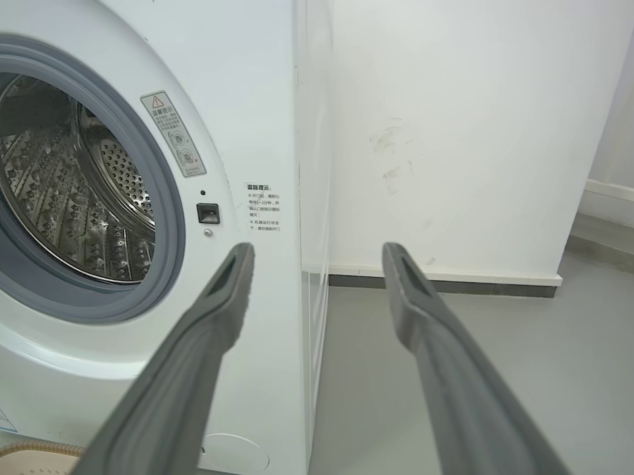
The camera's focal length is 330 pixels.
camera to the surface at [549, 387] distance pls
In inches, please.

Around 27.4 inches

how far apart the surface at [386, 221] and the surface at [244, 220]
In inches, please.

Around 27.4 inches

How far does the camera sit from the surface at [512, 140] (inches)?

Around 32.1 inches

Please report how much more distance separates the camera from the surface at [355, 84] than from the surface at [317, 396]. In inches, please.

Around 5.1 inches

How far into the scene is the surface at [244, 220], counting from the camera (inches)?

Around 12.5 inches

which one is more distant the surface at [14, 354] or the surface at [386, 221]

The surface at [386, 221]

